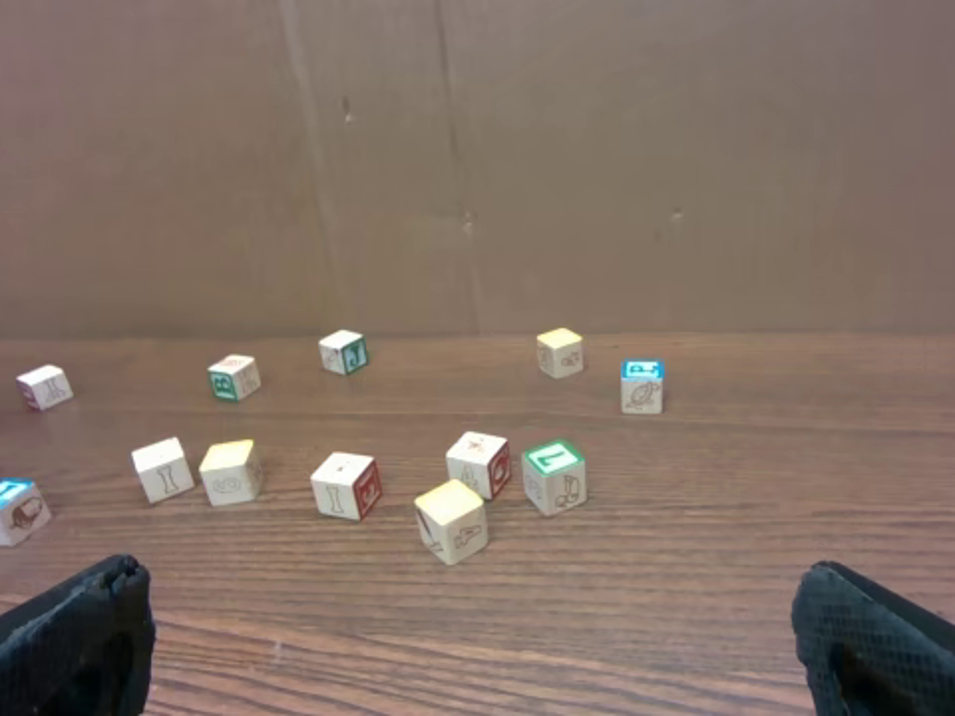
how wide would u say the green-faced cube at (554, 460) is
Tell me briefly.
Answer: The estimated width of the green-faced cube at (554, 460) is 38 mm.
